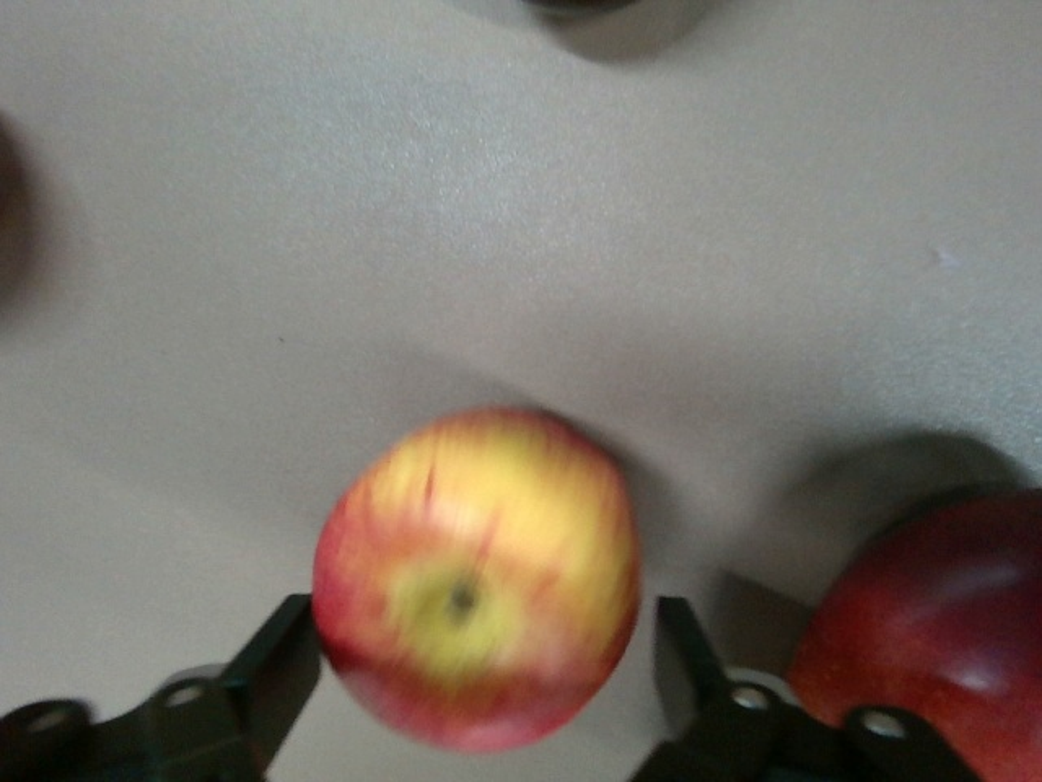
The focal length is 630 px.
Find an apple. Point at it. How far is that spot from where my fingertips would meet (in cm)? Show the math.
Where the fingertips would meet: pixel (486, 636), depth ≈ 16.4 cm
Apple: pixel (476, 601), depth ≈ 12.5 cm
Ahead = object depth − fingertip depth = 12.5 − 16.4 = -3.9 cm
Right of the fingertips ≈ 0.0 cm
Down from the fingertips ≈ -2.2 cm
Total distance = √(ahead² + right² + down²) = √((-3.9)² + 0.0² + (-2.2)²) = 4.5 cm
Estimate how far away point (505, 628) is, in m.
0.124
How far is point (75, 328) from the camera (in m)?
0.208
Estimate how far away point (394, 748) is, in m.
0.214
